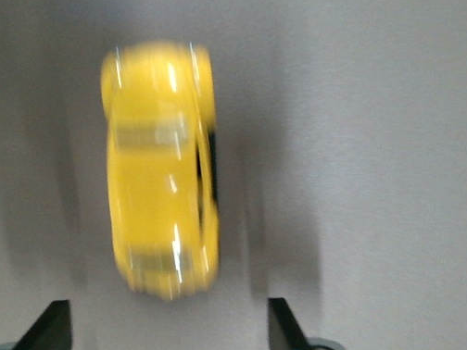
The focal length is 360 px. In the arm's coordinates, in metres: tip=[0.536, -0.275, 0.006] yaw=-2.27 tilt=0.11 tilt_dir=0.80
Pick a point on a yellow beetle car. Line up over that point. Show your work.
Yellow beetle car: pixel (161, 194)
Where the gripper would land: (172, 300)
Error right in the picture ≈ 0.003 m
Error up in the picture ≈ 0.056 m
Picture right, in the arm's axes = (cos(yaw), sin(yaw)) = (cos(-2.27), sin(-2.27)) = (-0.644, -0.765)
Picture up, in the arm's axes = (-sin(yaw), cos(yaw)) = (0.765, -0.644)
Move = error right × picture right + error up × picture up = 0.003 × (-0.644, -0.765) + 0.056 × (0.765, -0.644) = (0.041, -0.038) m
New position = tip + move = (0.536, -0.275) + (0.041, -0.038) = (0.577, -0.313) m
Distance to move = √(0.041² + (-0.038)²) = 0.056 m
Already lined up (within 0.02 m)? 0.056 ≥ 0.02, so no
